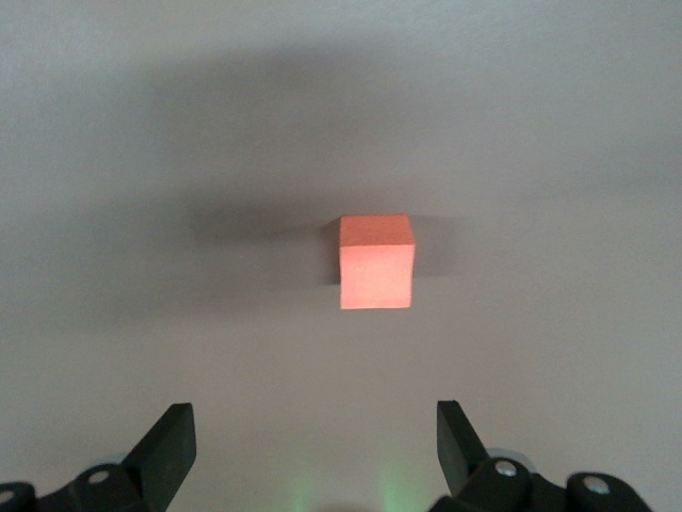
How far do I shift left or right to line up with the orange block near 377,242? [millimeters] right: 40 millimeters
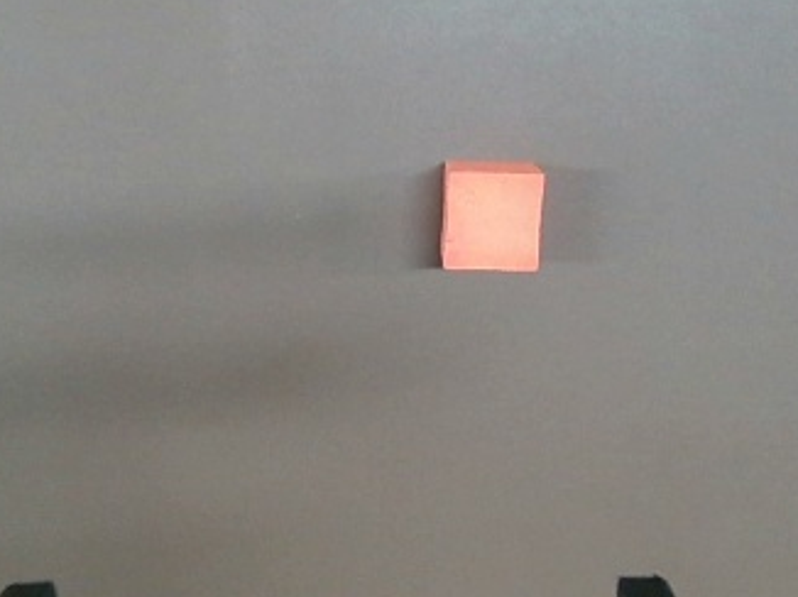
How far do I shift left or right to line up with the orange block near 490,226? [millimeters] right: 70 millimeters
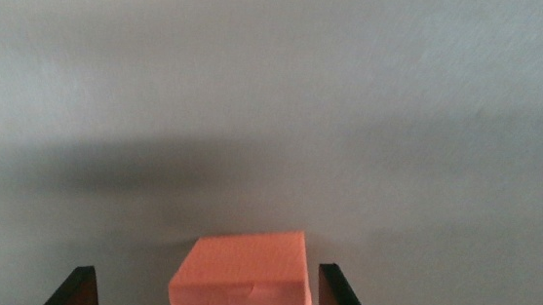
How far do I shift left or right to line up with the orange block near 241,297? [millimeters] right: 14 millimeters
